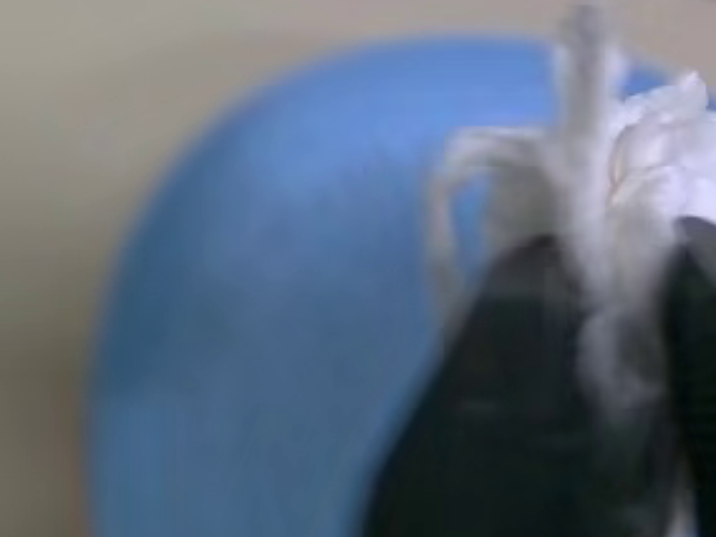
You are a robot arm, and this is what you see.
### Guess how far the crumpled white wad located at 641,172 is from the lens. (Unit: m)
0.098 m

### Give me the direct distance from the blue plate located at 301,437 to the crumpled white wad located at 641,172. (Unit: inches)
3.2 in

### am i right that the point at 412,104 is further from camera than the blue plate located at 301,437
Yes

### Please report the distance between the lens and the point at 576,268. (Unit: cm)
8.9 cm

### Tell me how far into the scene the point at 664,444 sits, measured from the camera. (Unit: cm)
8.3 cm

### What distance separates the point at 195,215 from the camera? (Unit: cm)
16.5 cm

